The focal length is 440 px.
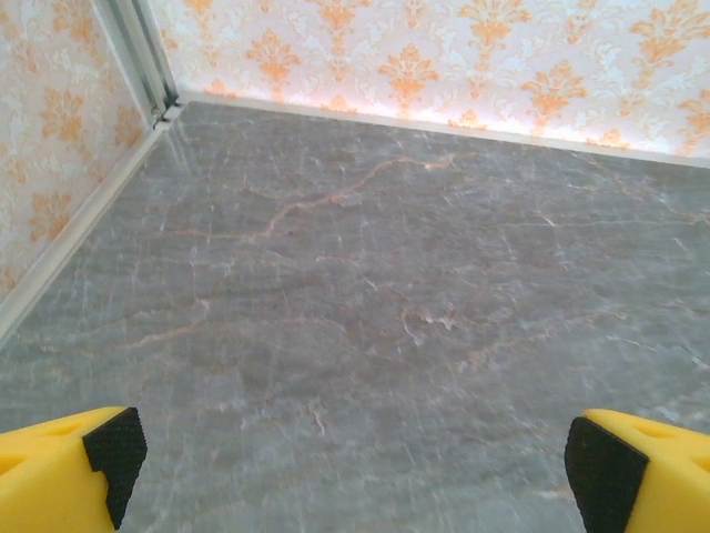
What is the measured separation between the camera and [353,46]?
42.9 centimetres

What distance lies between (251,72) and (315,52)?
0.267 feet

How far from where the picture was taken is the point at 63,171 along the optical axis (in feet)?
1.366

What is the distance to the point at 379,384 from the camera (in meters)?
0.281

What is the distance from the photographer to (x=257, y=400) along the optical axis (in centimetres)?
27.5

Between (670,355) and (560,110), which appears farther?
(560,110)

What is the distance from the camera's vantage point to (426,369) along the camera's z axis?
0.287m

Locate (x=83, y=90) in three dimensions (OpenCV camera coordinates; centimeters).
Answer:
(-26.1, -17.4, 42.4)

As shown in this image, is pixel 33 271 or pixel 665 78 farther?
pixel 665 78

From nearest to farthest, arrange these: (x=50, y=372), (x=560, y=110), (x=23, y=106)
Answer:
(x=50, y=372)
(x=23, y=106)
(x=560, y=110)

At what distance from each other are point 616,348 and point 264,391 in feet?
0.779

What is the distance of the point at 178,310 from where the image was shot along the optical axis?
31.5cm

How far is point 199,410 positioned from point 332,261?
0.142 m

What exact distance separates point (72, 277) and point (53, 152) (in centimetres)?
14.6

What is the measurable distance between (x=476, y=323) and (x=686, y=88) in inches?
12.02

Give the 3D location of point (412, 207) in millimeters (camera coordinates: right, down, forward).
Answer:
(54, -52, 375)

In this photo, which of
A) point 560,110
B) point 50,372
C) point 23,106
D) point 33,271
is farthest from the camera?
point 560,110

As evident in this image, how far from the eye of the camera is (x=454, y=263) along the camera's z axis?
1.109 feet

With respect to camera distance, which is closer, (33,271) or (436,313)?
(436,313)

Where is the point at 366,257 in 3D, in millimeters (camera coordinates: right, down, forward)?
(13, -8, 343)

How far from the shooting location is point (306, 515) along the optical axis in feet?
0.776

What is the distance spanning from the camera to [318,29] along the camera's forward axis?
0.424 m

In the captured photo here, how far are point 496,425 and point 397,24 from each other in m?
0.355
